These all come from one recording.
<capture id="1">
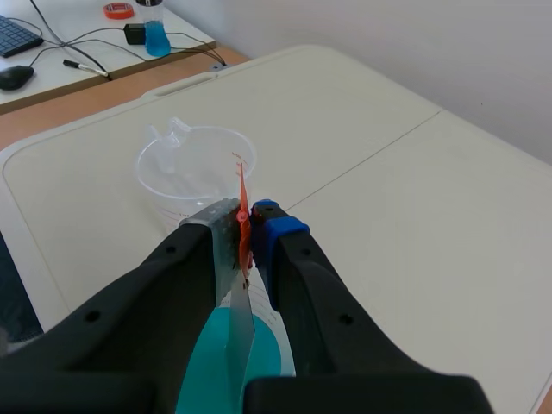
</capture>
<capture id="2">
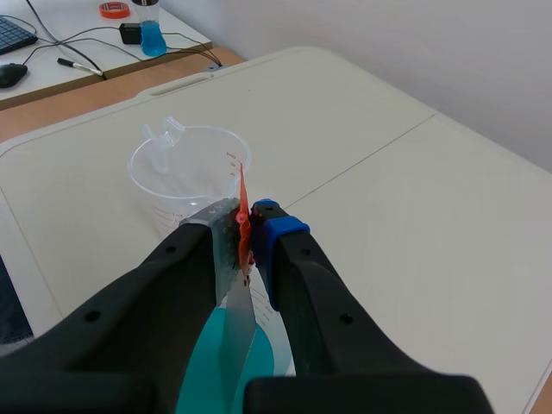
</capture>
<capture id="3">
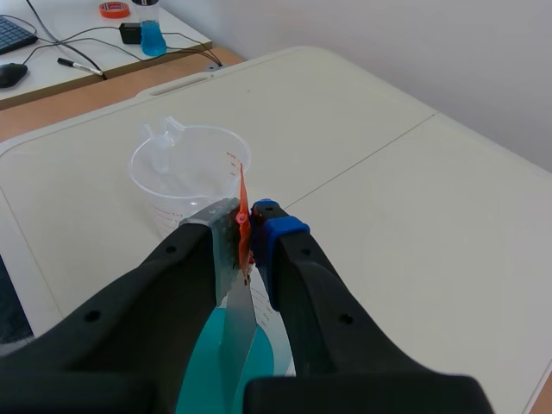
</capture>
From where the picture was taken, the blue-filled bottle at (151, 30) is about 0.933 metres away.
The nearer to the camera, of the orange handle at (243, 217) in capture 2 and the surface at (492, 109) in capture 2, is the orange handle at (243, 217) in capture 2.
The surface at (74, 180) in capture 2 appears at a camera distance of 0.358 metres.
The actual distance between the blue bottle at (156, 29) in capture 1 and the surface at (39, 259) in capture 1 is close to 0.845 metres.
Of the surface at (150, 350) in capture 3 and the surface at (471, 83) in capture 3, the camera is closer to the surface at (150, 350) in capture 3.
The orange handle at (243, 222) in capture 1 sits 0.122 metres from the camera.
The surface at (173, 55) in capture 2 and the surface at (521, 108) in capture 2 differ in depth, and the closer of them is the surface at (521, 108) in capture 2.
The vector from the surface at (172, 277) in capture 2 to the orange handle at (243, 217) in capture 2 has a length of 0.045 metres.
